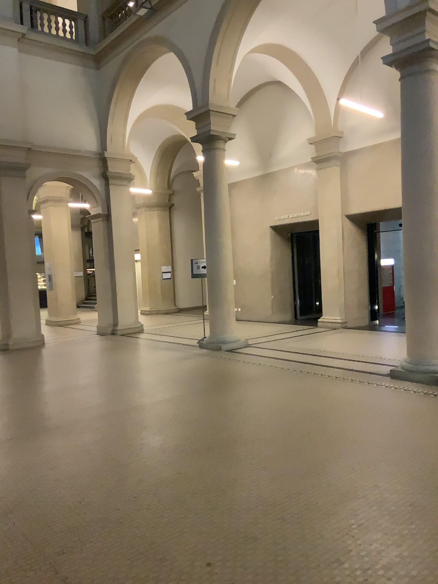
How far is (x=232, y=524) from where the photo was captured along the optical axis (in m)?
2.95

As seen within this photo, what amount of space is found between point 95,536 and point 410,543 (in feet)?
5.94

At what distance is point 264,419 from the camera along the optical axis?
15.8 feet

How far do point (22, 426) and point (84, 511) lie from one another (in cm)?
200

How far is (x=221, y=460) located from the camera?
390 centimetres

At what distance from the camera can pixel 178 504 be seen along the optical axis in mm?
3225

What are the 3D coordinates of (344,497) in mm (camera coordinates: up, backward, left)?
(-1405, -3211, -839)

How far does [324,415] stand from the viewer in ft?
15.9

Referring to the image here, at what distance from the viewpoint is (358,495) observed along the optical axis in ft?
10.6

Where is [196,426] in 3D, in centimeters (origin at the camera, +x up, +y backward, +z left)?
(-138, -475, 21)

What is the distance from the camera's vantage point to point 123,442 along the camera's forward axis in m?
4.39

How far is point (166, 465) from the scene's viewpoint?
3865 mm

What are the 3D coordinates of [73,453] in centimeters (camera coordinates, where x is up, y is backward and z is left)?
(-145, -416, 125)

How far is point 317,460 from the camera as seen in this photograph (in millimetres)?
3811
